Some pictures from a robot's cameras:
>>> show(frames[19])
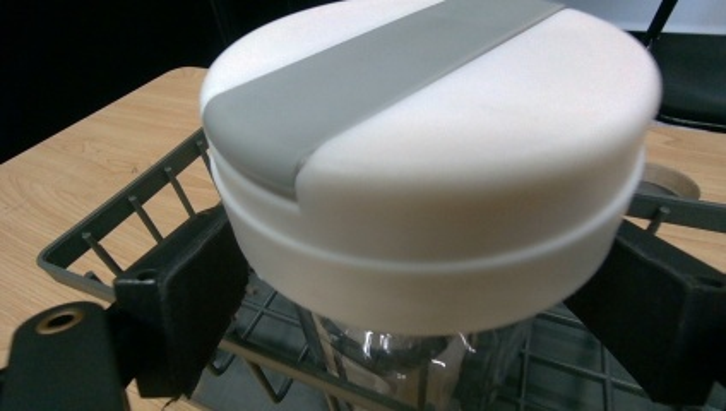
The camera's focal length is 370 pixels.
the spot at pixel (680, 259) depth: 6 centimetres
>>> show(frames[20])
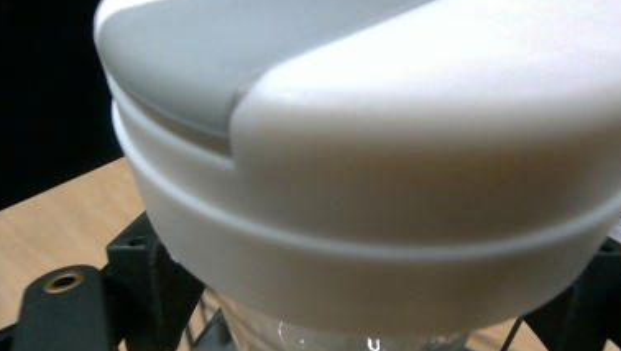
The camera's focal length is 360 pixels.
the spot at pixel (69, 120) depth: 64 centimetres
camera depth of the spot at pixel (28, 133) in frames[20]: 60 centimetres
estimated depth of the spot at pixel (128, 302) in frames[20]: 7 centimetres
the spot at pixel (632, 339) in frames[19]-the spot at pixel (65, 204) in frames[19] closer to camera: the spot at pixel (632, 339) in frames[19]
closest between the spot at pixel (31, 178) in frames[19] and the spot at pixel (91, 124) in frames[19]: the spot at pixel (31, 178) in frames[19]
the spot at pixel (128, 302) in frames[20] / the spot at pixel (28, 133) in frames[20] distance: 69 centimetres
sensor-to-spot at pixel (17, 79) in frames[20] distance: 57 centimetres
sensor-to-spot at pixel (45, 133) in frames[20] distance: 61 centimetres
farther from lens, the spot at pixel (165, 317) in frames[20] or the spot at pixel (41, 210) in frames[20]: the spot at pixel (41, 210) in frames[20]
